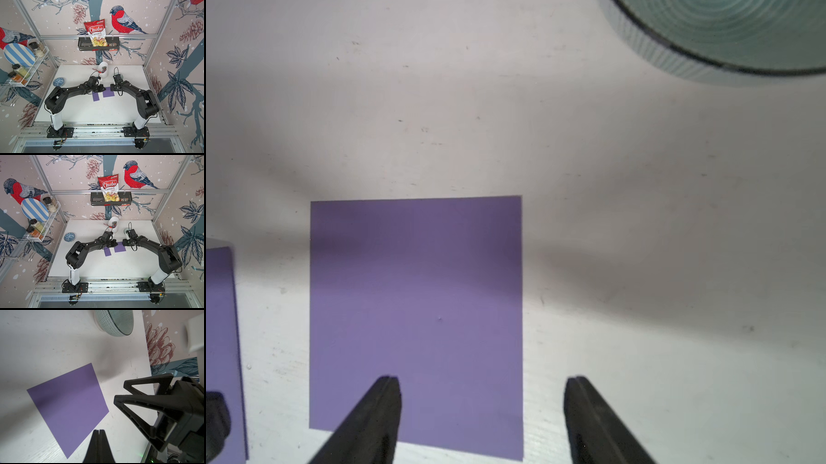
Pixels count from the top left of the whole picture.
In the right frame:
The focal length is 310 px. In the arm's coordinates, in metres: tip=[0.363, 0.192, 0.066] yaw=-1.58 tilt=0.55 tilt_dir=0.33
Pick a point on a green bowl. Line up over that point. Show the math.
Green bowl: at (753, 7)
Where the gripper would land: (505, 333)
Error right in the image: about 0.096 m
Error up in the image: about 0.125 m
Image right, in the arm's axes = (cos(yaw), sin(yaw)) = (cos(-1.58), sin(-1.58)) = (-0.009, -1.000)
Image up, in the arm's axes = (-sin(yaw), cos(yaw)) = (1.000, -0.009)
Move = error right * image right + error up * image up = 0.096 * (-0.009, -1.000) + 0.125 * (1.000, -0.009) = (0.124, -0.097) m
Goal = tip + move = (0.363, 0.192) + (0.124, -0.097) = (0.487, 0.095) m
Length of the move = sqrt(0.124^2 + (-0.097)^2) = 0.157 m
Lined up before the move (within 0.02 m)? 0.157 >= 0.02, so no
